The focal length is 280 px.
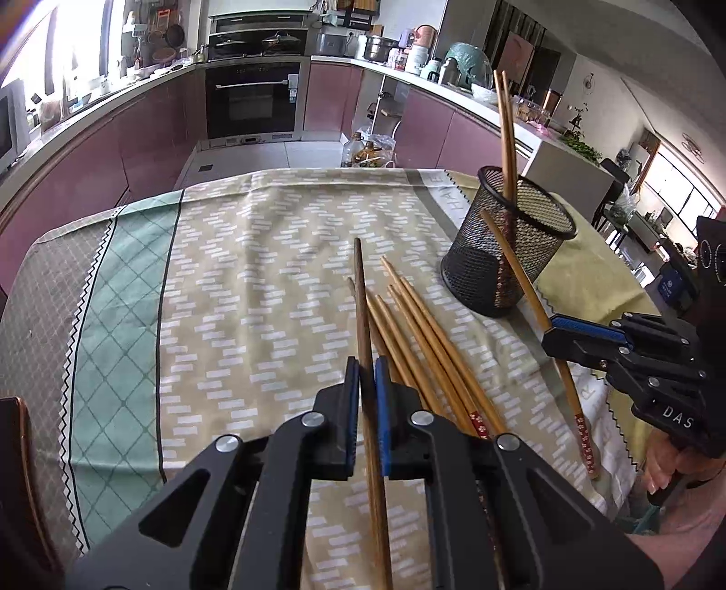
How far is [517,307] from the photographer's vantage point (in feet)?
0.773

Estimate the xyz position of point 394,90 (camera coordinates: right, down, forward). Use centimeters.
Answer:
(17.5, -121.1, 133.9)

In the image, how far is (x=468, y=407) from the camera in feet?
0.531

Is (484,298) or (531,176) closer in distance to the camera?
(484,298)

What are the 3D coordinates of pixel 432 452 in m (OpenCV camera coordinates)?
(0.018, 0.044, 0.066)

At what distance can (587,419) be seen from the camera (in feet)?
0.540

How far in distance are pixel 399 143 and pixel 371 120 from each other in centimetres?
48.4

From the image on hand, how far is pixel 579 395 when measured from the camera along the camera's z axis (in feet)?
0.591

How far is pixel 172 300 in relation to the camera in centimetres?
17.4

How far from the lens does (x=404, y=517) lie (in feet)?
0.380

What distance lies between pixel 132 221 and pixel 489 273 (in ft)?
1.148

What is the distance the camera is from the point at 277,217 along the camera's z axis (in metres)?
0.252

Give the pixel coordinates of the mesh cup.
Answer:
(475, 271)

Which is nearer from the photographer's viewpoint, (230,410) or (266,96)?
(230,410)

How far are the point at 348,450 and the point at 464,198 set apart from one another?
351 millimetres

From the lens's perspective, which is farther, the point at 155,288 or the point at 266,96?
the point at 266,96

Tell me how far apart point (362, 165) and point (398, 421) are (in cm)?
147.5

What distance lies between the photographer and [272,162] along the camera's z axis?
5.977ft
